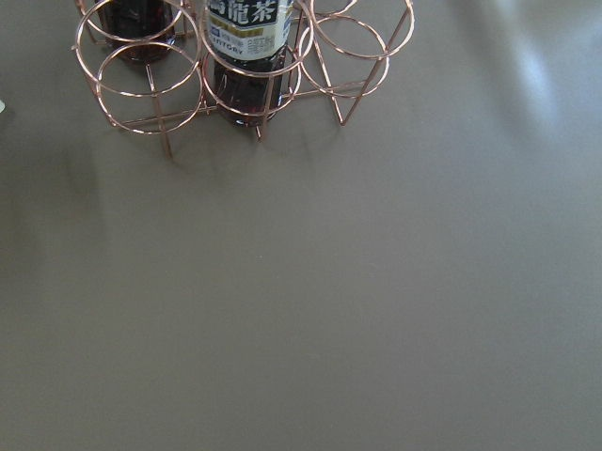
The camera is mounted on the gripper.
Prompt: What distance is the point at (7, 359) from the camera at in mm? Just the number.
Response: 350

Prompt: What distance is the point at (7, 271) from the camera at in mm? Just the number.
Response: 365

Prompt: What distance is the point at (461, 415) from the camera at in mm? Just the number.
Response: 405

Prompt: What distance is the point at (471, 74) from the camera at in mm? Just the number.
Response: 500

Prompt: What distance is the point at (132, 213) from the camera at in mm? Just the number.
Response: 395

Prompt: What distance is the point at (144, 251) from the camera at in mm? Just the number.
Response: 389

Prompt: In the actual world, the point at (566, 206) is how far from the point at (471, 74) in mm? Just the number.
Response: 181

